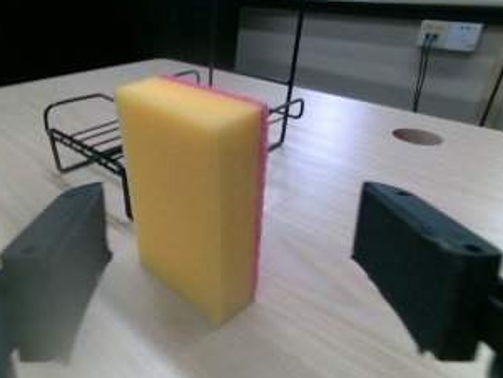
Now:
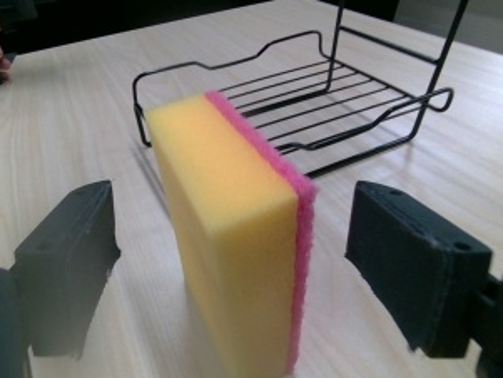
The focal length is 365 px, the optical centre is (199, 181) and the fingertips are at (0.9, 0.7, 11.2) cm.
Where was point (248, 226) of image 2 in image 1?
[235, 128]
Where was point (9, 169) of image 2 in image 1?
out of view
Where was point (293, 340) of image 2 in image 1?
[255, 261]
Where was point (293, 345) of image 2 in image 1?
[255, 266]
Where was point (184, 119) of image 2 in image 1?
[155, 87]
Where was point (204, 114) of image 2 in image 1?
[168, 84]
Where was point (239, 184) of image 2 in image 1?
[221, 107]
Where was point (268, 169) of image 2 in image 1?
[234, 100]
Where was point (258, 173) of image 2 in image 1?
[229, 102]
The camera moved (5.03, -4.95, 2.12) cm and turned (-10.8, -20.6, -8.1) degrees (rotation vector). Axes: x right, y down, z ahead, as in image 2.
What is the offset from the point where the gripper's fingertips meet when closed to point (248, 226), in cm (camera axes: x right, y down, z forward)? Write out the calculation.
In image 1: (235, 128)
Lens distortion: small
With the camera's turn undone = (235, 128) rotated by (10.8, 20.6, 8.1) degrees = (399, 61)
Parallax in y = 61 − 226 = -165 px
Pixels from centre = 61 − 181 = -120 px
Depth = (focal length × move down − pixels from centre × move ahead) / parallax = (365 × (-4.95) − (-120) × 2.12) / (-165) = (-1806.75 − (-254.4)) / (-165) = -1552.35 / (-165) = 9.4 cm
Right of the camera = (x − centre x) × depth / focal length = (248 − 199) × 9.4 / 365 = 1.3 cm
Down from the camera = (y − centre y) × depth / focal length = (226 − 181) × 9.4 / 365 = 1.2 cm
From the fingertips = (right, down, depth) − fingertips = (1.3, 1.2, 9.4) − (0.9, 0.7, 11.2) = (0.4, 0.5, -1.8) cm
Would closing now pinch that exact spot? yes
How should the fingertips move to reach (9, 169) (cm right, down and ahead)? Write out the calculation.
In image 1: out of view, so can't triangulate
Depth ≈ 31.3 cm
Right of the camera ≈ -16.5 cm
Down from the camera ≈ -1.0 cm
From the fingertips = (right, down, depth) − fingertips = (-16.5, -1.0, 31.3) − (0.9, 0.7, 11.2) = (-17.4, -1.7, 20.1) cm
Would closing now pinch that exact spot? no
